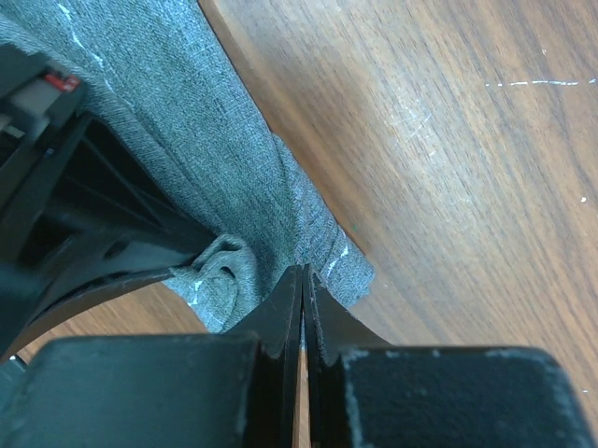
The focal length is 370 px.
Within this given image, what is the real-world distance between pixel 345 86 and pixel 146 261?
0.369 ft

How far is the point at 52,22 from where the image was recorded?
162 mm

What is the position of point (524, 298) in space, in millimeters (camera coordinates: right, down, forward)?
(114, 36, 190)

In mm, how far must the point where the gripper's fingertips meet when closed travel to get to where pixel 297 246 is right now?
30

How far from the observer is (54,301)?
3.81 inches

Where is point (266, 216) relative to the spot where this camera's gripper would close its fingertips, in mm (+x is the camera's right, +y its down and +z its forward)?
(-18, -25, 31)

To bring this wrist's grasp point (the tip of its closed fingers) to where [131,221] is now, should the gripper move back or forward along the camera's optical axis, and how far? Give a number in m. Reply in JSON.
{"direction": "back", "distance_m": 0.024}

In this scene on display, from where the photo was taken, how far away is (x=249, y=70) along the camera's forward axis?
16.8 cm

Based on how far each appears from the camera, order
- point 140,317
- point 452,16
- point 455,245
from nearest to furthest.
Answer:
point 452,16 < point 455,245 < point 140,317

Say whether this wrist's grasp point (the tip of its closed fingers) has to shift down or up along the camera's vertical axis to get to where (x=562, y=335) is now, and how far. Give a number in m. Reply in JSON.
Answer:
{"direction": "down", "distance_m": 0.039}

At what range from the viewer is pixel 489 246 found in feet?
0.60

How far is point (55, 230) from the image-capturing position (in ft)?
0.28

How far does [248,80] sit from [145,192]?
0.227 feet

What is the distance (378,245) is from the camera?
189 mm

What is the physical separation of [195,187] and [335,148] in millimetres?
70

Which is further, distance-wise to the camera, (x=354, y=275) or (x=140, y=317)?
(x=140, y=317)

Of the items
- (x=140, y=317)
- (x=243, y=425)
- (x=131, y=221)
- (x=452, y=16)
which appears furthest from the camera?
(x=140, y=317)

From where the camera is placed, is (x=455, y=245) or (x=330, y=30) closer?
(x=330, y=30)

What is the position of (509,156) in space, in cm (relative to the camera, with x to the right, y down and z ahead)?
(9.4, -3.4, 16.8)

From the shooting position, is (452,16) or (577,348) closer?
(452,16)

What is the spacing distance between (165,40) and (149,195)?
0.07 metres

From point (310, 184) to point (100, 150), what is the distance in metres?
0.09

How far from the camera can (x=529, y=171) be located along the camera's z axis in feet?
0.56

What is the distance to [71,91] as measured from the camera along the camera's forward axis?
115 millimetres

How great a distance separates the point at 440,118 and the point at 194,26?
11.7 centimetres

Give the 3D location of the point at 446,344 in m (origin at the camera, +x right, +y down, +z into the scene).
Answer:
(0.081, 0.066, 0.211)

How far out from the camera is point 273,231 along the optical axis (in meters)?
0.18
